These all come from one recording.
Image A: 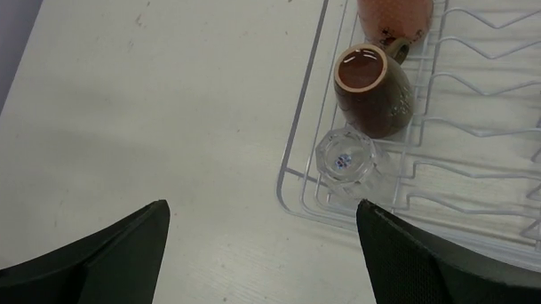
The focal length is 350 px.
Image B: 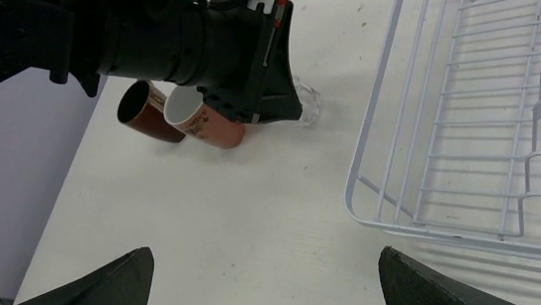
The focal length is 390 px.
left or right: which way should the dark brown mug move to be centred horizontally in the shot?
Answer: right
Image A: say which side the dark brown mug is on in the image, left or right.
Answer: right
